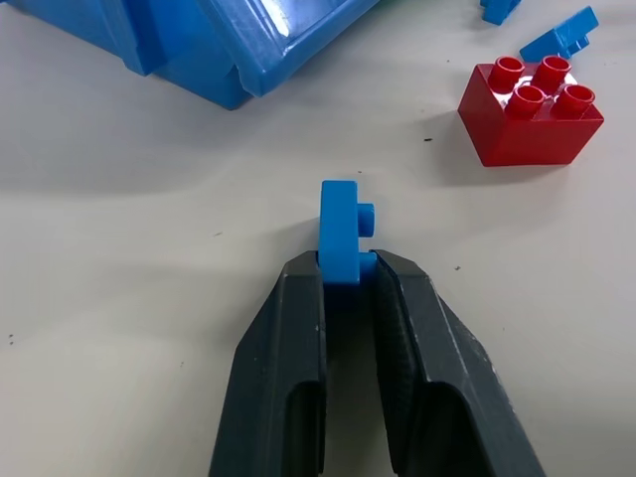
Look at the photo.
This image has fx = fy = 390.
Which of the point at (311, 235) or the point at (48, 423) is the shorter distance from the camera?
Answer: point at (48, 423)
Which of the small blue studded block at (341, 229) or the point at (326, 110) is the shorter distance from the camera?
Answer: small blue studded block at (341, 229)
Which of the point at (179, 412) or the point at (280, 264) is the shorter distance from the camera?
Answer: point at (179, 412)
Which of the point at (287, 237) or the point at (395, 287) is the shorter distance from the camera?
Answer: point at (395, 287)
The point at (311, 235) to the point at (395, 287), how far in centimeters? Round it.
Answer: 4
